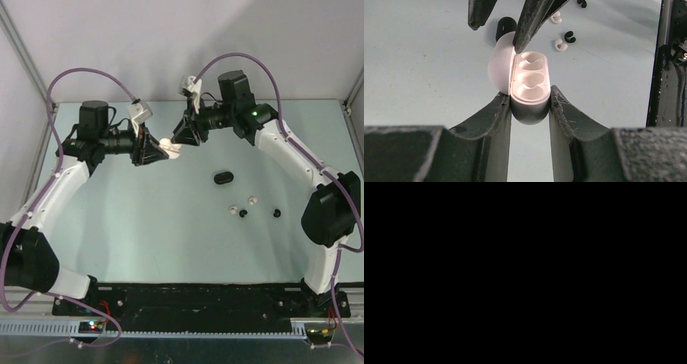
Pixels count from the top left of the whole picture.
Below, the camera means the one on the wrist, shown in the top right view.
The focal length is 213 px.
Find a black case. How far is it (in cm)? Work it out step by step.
Location: (505, 24)
Edge pixels: (496, 31), (514, 20)
Apparent size = sqrt((514 - 496)^2 + (31 - 20)^2) = 21 px
Real size ≈ 4.3 cm
Depth = focal length * real size / apparent size = 213 * 4.3 / 21 = 43.6 cm
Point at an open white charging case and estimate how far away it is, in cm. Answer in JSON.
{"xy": [530, 81], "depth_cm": 12.4}
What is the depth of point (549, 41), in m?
0.46
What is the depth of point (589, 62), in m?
0.46
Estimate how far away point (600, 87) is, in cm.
44.1
